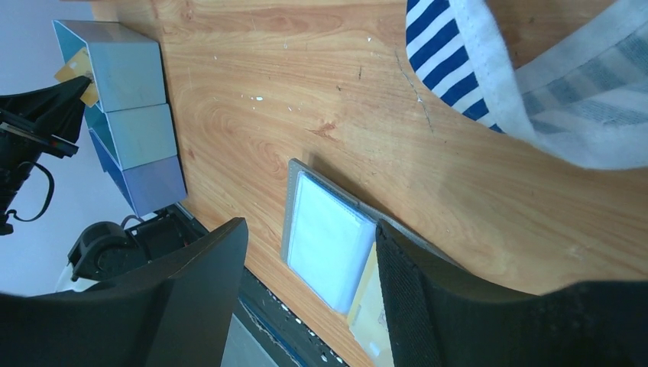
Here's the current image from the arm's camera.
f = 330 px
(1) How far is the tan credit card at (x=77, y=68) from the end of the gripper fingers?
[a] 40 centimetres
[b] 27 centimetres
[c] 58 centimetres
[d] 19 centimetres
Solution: a
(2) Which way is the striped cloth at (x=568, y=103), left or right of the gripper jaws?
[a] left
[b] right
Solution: b
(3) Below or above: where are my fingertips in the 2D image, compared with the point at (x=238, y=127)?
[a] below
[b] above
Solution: a
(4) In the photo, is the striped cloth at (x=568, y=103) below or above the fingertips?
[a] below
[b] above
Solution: b
